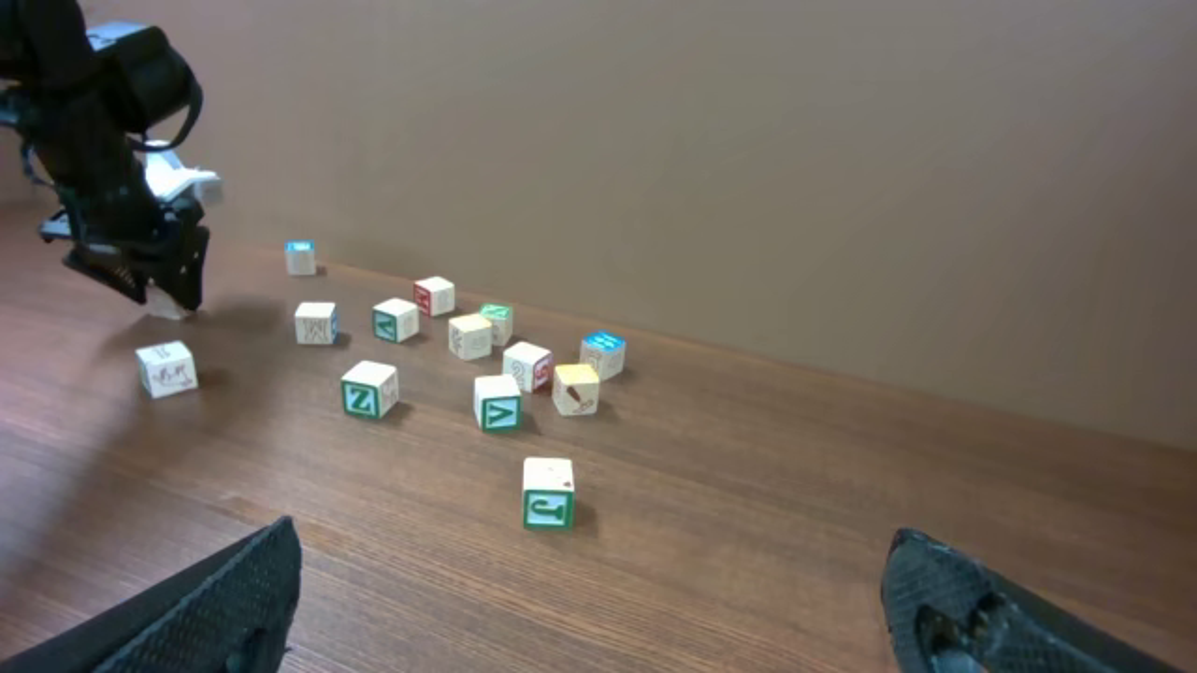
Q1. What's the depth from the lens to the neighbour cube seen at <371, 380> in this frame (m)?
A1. 0.442 metres.

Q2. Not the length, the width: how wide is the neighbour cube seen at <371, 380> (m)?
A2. I'd say 0.040 metres.

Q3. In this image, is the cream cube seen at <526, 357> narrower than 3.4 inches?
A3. Yes

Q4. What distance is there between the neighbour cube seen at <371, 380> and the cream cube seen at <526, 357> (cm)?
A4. I get 12.3 centimetres.

